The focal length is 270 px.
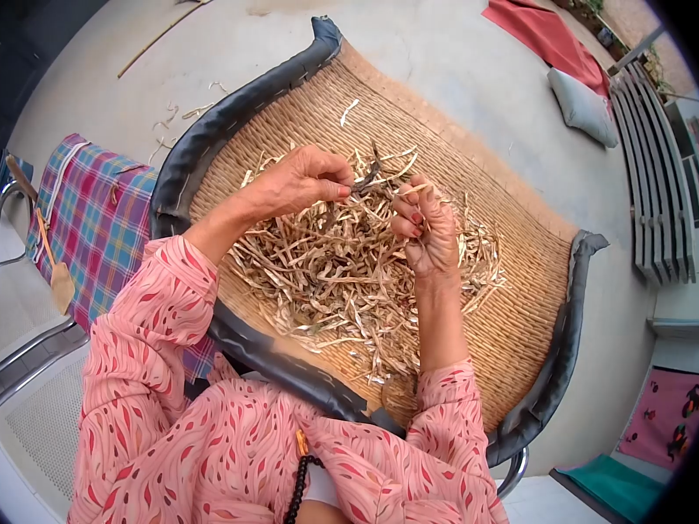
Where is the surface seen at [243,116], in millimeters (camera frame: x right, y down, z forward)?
(-148, -211, 323)

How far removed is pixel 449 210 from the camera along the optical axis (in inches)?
12.09

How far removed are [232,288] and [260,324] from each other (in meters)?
0.067

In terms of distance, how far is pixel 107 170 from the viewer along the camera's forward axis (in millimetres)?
458

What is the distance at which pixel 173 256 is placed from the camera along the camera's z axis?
0.661 ft

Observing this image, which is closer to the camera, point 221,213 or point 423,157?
point 221,213

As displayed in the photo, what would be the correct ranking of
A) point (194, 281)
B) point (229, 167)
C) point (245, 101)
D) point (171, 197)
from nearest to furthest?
point (194, 281) → point (171, 197) → point (245, 101) → point (229, 167)

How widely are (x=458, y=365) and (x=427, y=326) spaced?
6.5 cm

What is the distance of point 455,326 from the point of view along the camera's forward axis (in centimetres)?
30.7

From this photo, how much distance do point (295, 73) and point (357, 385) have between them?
51.1cm

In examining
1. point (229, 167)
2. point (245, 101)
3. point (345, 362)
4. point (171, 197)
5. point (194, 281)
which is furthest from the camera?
point (345, 362)

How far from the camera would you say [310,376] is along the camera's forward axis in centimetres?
28.7

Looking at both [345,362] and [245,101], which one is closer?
[245,101]

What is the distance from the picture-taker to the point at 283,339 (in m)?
0.379

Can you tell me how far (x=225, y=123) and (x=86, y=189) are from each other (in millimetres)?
582

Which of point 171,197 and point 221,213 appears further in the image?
point 171,197

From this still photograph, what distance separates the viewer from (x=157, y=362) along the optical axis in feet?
0.615

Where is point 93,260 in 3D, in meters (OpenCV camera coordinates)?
(-0.663, -0.003, 0.462)

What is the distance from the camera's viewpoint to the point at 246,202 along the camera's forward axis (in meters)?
0.223

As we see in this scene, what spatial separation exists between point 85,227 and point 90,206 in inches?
2.32

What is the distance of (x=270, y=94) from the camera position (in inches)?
13.30

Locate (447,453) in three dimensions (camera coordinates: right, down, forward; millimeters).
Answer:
(110, 202, 220)

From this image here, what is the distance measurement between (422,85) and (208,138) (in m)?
1.071
